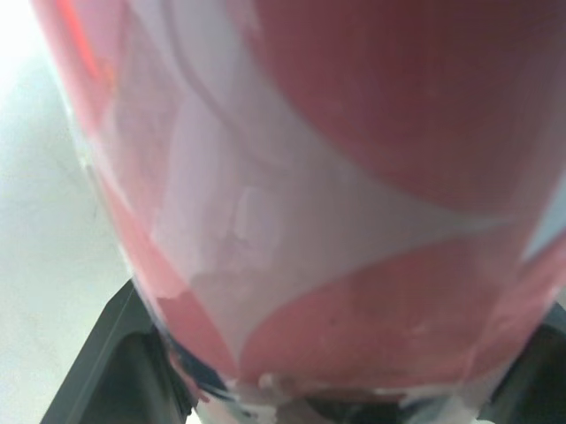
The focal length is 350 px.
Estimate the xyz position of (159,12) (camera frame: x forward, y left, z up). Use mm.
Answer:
(48, 17, 27)

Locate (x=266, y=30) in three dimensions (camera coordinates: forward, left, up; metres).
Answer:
(0.043, 0.002, 0.022)

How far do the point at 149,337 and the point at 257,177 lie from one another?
40 millimetres

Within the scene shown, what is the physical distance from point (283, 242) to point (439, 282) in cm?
2.2

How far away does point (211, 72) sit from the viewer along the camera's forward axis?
45mm

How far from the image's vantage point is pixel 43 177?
0.122 metres

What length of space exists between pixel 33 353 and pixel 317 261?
0.128 metres

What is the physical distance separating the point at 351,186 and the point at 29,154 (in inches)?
5.01

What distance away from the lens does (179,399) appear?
7.4cm

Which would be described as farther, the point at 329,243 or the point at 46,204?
the point at 46,204

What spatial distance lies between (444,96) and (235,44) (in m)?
0.028

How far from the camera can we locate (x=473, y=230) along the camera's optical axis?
0.053m

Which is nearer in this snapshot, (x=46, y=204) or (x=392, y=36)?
(x=392, y=36)

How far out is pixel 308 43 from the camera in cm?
4.2

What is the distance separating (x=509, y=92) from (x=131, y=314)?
72 millimetres

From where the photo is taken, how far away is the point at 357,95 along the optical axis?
44 mm

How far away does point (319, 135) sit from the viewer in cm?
4.6

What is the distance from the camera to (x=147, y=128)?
0.051 meters

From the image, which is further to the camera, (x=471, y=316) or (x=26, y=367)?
(x=26, y=367)

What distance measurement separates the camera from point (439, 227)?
0.161ft

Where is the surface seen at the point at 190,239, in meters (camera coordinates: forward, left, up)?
(0.050, 0.014, -0.004)
